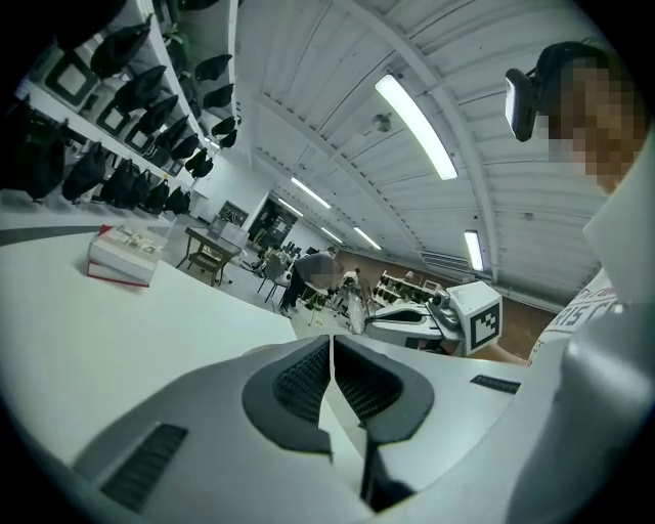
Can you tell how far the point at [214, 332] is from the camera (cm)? Around 32 cm.
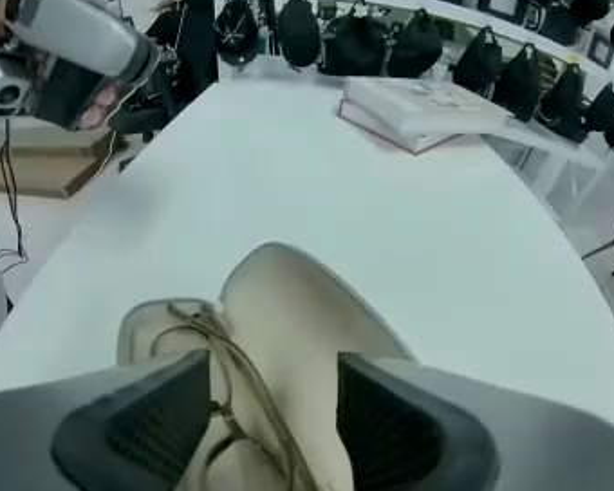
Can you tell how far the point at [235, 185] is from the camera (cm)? Around 30 cm.
